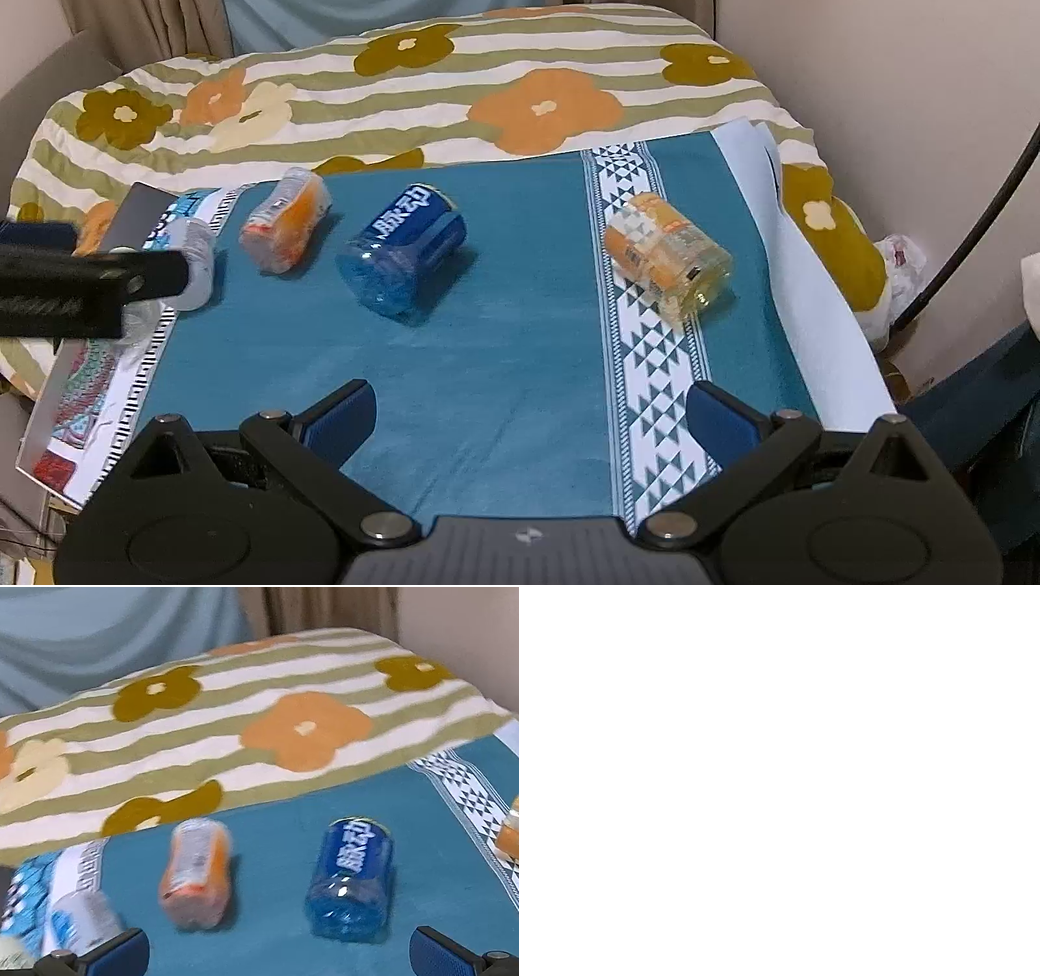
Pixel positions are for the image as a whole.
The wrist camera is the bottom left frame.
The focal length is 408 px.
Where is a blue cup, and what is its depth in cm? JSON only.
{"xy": [350, 881], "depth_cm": 30.0}
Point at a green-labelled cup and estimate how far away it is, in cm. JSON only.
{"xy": [7, 954], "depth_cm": 29.0}
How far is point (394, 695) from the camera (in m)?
0.924
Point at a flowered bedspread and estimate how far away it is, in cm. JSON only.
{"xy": [190, 733], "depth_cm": 91.4}
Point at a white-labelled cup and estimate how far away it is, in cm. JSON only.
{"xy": [83, 921], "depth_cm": 30.4}
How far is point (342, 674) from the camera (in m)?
1.033
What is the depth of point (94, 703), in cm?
106.4
